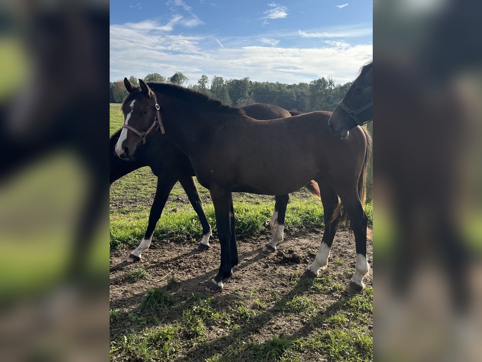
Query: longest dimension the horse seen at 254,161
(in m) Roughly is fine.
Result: Roughly 2.1 m at its longest.
